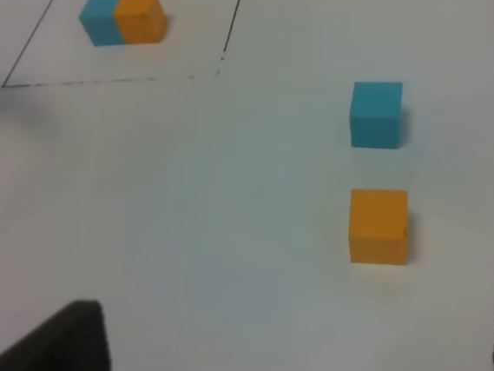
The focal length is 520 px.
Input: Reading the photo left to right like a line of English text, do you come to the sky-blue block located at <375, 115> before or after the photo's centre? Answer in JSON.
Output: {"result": "after"}
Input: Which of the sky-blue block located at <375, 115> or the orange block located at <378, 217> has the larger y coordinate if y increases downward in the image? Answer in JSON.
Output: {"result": "the orange block"}
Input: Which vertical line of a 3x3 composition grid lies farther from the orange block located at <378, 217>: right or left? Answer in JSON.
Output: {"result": "left"}
